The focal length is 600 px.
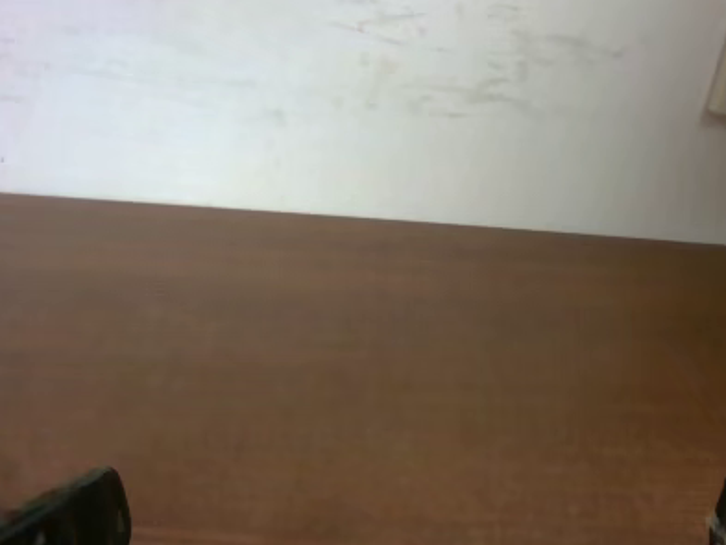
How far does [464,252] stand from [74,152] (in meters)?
0.395

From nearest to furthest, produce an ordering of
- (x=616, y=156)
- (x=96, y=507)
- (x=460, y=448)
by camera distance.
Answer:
(x=96, y=507) → (x=460, y=448) → (x=616, y=156)

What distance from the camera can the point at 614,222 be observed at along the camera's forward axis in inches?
24.98

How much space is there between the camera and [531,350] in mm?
439

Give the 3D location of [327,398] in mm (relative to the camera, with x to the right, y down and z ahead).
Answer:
(-21, 80, 383)

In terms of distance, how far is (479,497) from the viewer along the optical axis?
1.031 ft

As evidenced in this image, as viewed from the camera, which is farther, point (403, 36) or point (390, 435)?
point (403, 36)

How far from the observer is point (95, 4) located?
554 millimetres

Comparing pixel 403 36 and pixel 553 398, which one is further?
pixel 403 36

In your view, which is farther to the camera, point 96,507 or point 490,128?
point 490,128

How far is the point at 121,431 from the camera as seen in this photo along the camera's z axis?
351mm

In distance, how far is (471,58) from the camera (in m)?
0.560

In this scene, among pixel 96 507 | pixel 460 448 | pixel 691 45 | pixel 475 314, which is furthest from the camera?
pixel 691 45

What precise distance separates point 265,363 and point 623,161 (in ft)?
1.390

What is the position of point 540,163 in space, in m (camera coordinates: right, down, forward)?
(0.184, -0.112, 0.606)

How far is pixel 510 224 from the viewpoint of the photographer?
0.641 m

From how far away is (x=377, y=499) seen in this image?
0.312 m

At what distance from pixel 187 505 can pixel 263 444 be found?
5.3 cm

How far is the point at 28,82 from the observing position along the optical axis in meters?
0.589

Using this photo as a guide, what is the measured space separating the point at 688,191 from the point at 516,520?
0.466 m

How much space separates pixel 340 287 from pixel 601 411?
0.230 m

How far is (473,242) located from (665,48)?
0.259 meters

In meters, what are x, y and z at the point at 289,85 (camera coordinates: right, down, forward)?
(-0.068, -0.176, 0.581)
